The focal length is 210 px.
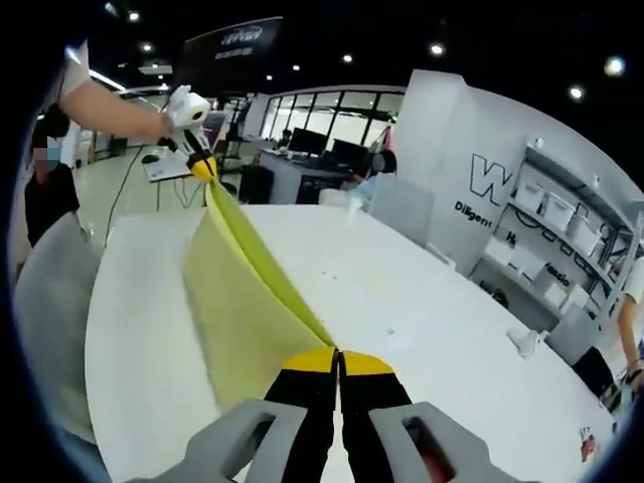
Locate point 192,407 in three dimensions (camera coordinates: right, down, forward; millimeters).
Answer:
(-186, 206, 178)

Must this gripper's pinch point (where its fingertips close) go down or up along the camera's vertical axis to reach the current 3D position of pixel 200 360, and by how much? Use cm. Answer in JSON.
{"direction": "down", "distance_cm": 10.9}

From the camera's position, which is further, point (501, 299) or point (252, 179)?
point (252, 179)

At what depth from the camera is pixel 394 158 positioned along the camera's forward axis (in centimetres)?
212.6

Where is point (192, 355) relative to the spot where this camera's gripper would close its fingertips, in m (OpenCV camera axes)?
(-0.226, 0.104, 0.118)

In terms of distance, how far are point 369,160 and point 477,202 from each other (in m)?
1.442

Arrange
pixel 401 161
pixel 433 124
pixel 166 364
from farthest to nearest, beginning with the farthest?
pixel 401 161 → pixel 433 124 → pixel 166 364

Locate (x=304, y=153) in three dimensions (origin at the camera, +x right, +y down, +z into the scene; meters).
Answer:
(-0.424, -1.453, 2.899)

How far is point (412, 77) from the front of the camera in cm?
201.4

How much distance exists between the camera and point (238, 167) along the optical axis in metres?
3.924

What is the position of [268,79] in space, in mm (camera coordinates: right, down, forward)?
(-1821, -4821, 4328)

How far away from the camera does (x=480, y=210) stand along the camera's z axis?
1.981 metres

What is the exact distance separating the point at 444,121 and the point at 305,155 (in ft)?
6.398

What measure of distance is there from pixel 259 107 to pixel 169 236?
707.7cm

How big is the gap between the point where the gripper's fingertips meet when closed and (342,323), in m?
0.298

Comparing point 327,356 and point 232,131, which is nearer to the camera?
point 327,356

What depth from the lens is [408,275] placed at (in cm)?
67.2

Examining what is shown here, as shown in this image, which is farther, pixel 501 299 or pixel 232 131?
pixel 232 131

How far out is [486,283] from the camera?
191.6cm

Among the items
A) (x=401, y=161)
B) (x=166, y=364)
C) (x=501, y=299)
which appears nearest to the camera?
(x=166, y=364)

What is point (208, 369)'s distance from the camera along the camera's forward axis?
0.239 metres

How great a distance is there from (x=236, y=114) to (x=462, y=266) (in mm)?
3748

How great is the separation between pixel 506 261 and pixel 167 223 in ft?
7.345

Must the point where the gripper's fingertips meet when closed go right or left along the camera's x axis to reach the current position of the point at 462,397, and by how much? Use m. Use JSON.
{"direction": "right", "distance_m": 0.245}

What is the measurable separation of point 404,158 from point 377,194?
1642mm

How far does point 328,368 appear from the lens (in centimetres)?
8.4

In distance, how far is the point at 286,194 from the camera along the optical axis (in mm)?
2431
